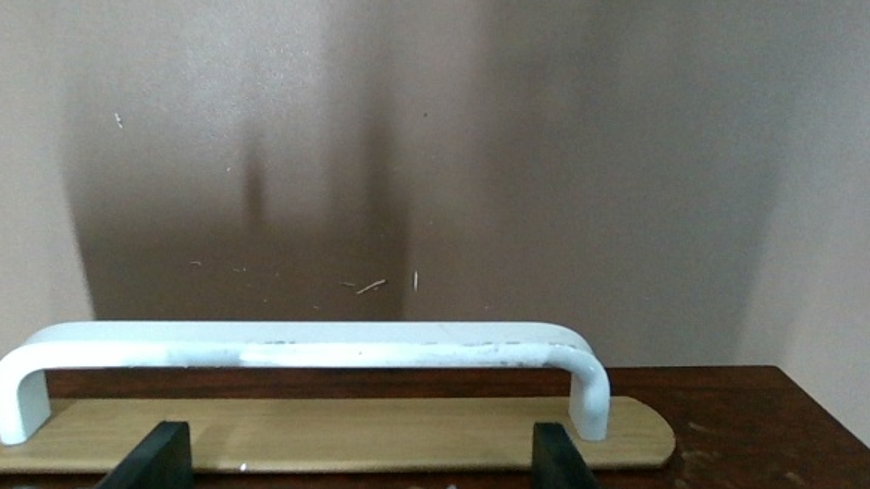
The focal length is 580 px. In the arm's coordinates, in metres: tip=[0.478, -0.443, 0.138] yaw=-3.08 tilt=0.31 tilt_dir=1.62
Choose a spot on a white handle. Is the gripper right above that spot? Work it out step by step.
White handle: at (73, 346)
Going straight down, the gripper lands at: (359, 437)
Error right in the picture ≈ -0.073 m
Error up in the picture ≈ 0.034 m
Picture right, in the arm's axes = (cos(yaw), sin(yaw)) = (cos(-3.08), sin(-3.08)) = (-0.998, -0.062)
Picture up, in the arm's axes = (-sin(yaw), cos(yaw)) = (0.062, -0.998)
Move = error right × picture right + error up × picture up = -0.073 × (-0.998, -0.062) + 0.034 × (0.062, -0.998) = (0.075, -0.029) m
Target = tip + move = (0.478, -0.443) + (0.075, -0.029) = (0.553, -0.472) m
Length of the move = √(0.075² + (-0.029)²) = 0.080 m
Lined up (within 0.02 m)? 0.080 ≥ 0.02, so no
